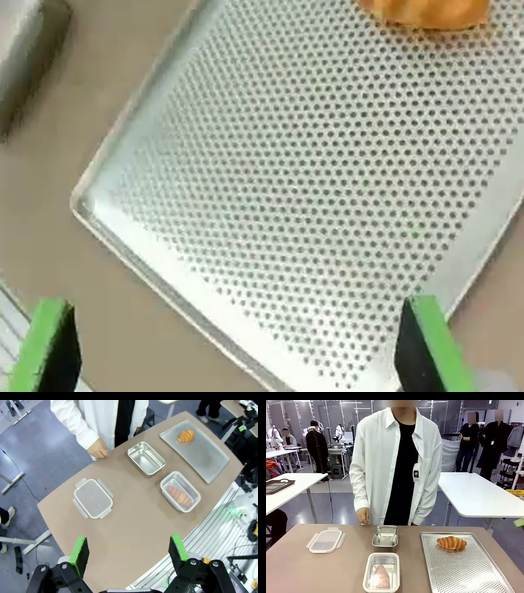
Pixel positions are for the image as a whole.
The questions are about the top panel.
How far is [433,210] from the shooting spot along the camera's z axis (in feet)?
1.228

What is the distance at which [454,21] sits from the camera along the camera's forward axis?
363mm

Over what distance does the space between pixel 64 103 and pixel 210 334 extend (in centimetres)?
26.6

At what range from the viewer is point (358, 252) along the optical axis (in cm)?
39.1

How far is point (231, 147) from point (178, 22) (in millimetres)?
133

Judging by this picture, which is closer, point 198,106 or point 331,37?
point 331,37

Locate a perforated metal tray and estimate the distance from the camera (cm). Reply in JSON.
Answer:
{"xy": [347, 168], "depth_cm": 40.3}

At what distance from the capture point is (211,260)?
1.426 feet

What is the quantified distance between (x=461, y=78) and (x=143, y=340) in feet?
1.033

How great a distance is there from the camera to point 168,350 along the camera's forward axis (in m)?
0.439

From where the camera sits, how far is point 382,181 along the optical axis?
392 millimetres

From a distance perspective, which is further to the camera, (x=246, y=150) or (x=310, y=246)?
(x=246, y=150)

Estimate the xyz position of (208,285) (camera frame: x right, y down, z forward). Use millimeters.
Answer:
(-40, 68, 432)

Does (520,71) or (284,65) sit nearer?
(520,71)

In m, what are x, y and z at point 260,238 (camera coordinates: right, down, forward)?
(-0.001, 0.031, 0.421)

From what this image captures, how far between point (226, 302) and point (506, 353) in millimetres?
202

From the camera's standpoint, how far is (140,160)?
18.69 inches

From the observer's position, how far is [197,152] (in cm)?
45.4
